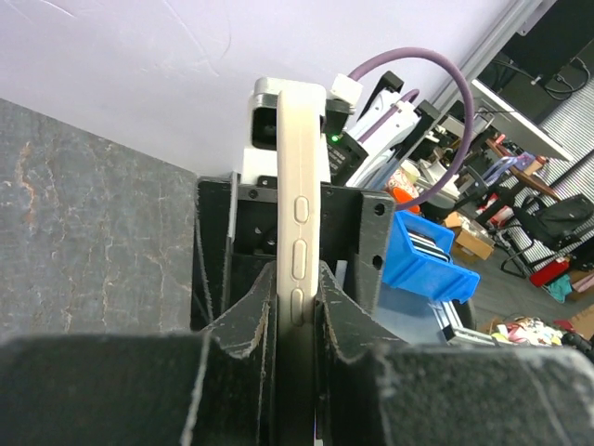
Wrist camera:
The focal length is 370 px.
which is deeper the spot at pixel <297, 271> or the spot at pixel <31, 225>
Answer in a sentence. Between the spot at pixel <297, 271> and the spot at pixel <31, 225>, the one lying at greater depth is the spot at pixel <31, 225>.
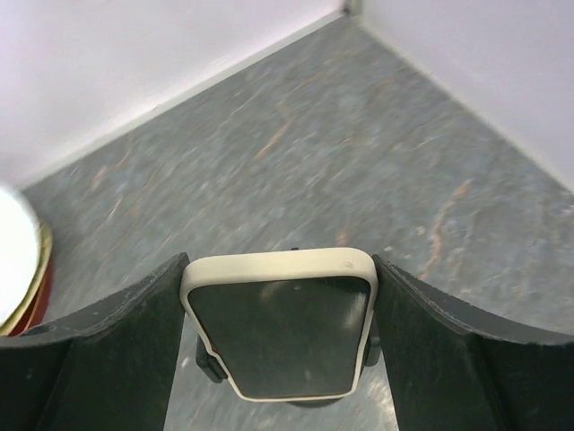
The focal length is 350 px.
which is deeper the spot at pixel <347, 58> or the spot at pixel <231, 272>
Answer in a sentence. Between the spot at pixel <347, 58> and the spot at pixel <231, 272>, the one lying at greater depth is the spot at pixel <347, 58>.
